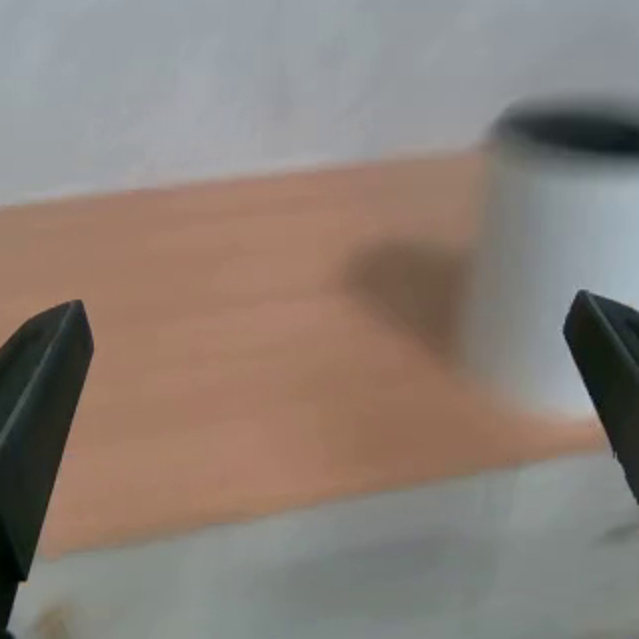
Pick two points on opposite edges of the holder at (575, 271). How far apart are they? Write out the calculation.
Real span ≈ 23.0 cm
Endpoints: (540, 410), (618, 107)
Span in pixels = √((618 − 540)² + (410 − 107)²) = 313 px
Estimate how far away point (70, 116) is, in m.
0.847
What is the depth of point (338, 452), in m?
0.487
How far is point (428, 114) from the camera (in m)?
0.955
